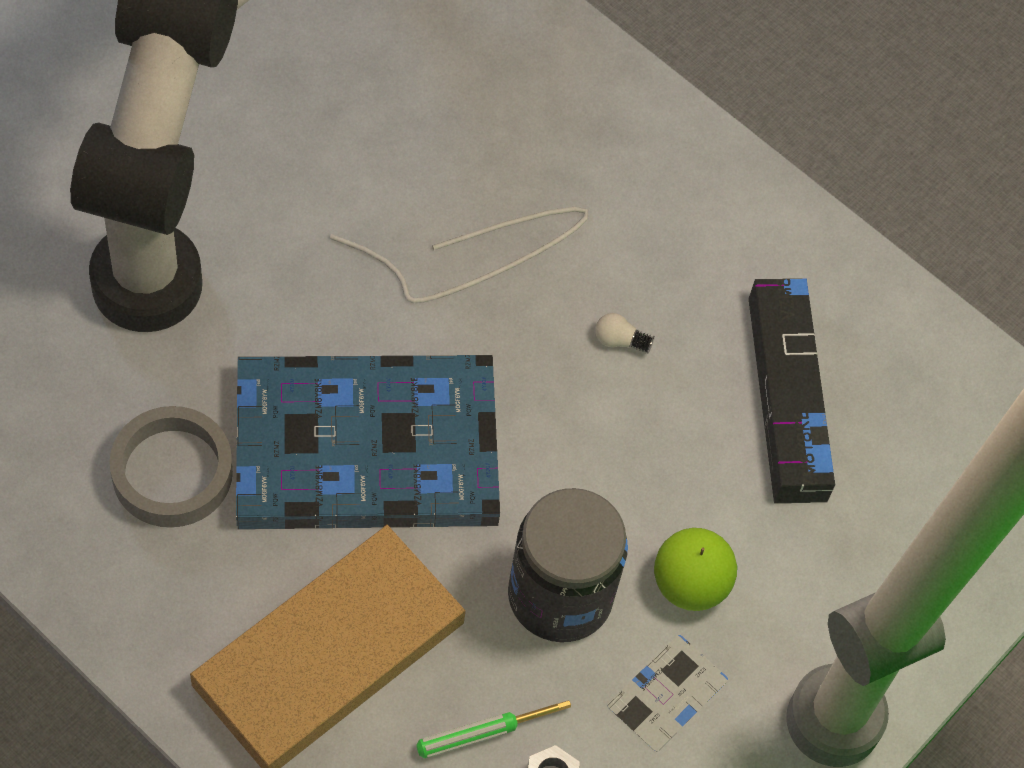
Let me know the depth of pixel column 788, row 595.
185 cm
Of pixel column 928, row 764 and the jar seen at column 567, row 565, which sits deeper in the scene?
pixel column 928, row 764
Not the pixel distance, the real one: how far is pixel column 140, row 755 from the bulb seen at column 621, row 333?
100 cm
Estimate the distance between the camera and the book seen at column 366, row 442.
186 cm
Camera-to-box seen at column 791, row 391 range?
190 cm
